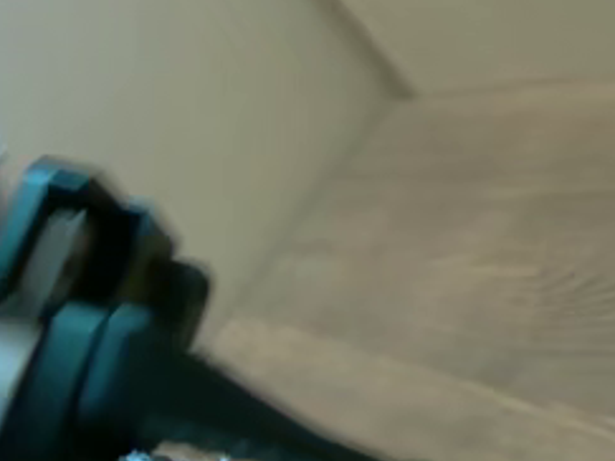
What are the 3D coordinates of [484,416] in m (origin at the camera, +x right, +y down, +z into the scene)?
(0.140, 0.147, 0.639)

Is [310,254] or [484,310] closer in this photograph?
[484,310]

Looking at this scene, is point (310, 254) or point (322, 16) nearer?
point (310, 254)

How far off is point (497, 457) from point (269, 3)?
2.291 ft

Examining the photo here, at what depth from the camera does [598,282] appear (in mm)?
645

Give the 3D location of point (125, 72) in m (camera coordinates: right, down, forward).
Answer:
(-0.205, -0.185, 1.017)

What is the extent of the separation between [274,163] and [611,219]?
53.2cm

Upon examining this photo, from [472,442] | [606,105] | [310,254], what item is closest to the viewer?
[472,442]

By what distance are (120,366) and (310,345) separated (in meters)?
0.74

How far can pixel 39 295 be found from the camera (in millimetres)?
174

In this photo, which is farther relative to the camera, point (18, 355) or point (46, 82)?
point (46, 82)

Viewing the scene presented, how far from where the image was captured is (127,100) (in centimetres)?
102.1

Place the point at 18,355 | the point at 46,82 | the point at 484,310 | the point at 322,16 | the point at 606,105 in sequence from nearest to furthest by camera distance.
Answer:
the point at 18,355 < the point at 484,310 < the point at 606,105 < the point at 46,82 < the point at 322,16

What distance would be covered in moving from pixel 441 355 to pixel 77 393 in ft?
1.94

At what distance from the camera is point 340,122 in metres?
1.15

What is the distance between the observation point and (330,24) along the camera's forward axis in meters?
1.13

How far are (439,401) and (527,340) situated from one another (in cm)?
9.2

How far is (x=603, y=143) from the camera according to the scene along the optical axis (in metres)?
0.76

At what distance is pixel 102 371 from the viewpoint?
165mm

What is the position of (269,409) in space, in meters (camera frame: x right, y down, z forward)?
(-0.007, 0.036, 0.172)

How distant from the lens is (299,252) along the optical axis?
41.97 inches

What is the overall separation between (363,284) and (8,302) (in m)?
0.74

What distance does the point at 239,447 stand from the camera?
0.549 ft
